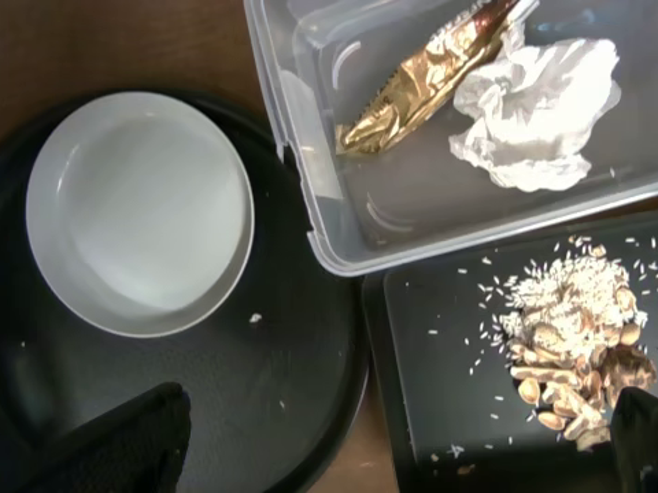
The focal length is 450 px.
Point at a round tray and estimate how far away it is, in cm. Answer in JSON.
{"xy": [278, 397], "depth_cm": 35.3}
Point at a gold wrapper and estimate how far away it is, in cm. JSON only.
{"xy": [422, 76], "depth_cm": 30.8}
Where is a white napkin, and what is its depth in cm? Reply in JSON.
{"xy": [539, 93], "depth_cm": 27.3}
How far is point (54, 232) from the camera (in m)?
0.35
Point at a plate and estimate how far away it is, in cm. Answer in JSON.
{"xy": [143, 212], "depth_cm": 35.6}
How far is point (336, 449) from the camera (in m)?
0.34
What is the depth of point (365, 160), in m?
0.34
